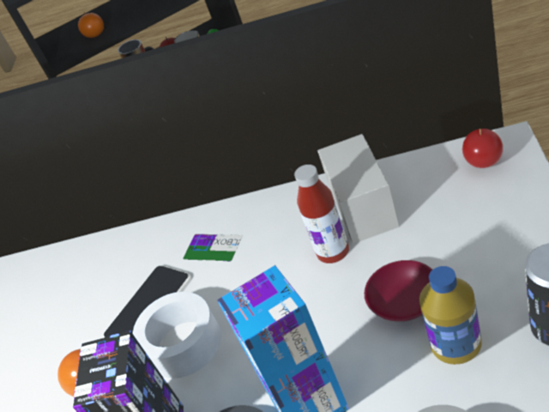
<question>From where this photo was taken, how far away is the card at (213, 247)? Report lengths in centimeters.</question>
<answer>117.1 centimetres</answer>
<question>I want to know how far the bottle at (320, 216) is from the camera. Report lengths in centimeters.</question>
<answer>101.2 centimetres</answer>
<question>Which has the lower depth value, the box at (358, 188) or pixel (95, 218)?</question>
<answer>The box at (358, 188)</answer>
